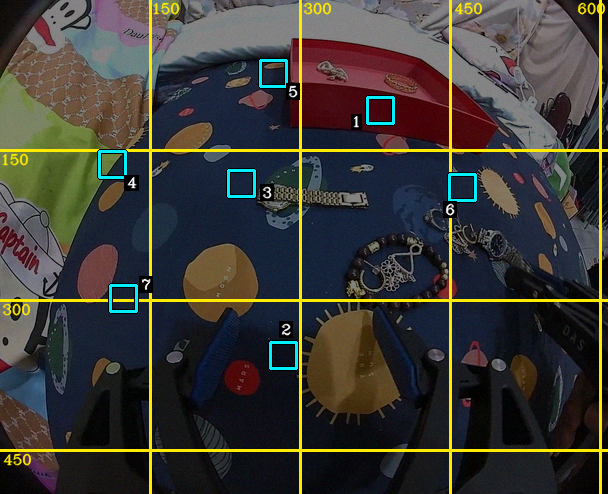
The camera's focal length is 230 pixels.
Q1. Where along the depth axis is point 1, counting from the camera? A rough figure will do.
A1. Its depth is about 0.18 m.

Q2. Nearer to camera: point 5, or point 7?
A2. Point 7, I think.

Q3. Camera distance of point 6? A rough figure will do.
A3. 0.18 m.

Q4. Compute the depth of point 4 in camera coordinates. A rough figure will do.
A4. I'd say 0.22 m.

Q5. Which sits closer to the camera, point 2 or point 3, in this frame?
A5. Point 2 is closest.

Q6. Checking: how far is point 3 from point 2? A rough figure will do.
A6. Just about 0.12 m.

